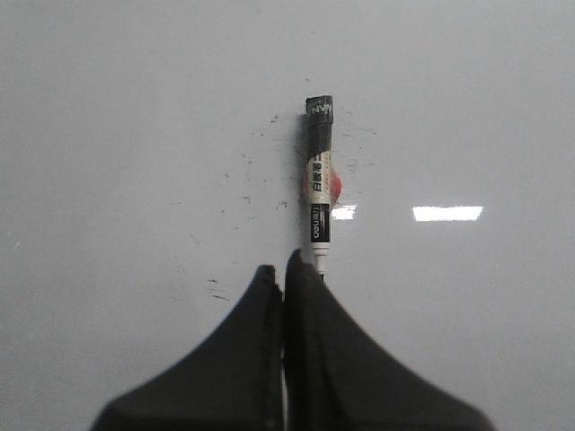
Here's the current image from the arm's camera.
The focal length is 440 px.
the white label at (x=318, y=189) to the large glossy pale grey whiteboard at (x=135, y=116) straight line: 6 in
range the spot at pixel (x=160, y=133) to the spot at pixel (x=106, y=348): 7 in
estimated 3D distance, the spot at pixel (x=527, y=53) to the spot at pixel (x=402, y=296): 8 in
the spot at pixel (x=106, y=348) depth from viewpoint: 13 in
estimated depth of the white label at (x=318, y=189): 13 in
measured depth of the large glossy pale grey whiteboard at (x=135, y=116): 14 in
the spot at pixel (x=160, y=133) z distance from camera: 14 in
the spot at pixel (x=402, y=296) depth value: 13 in
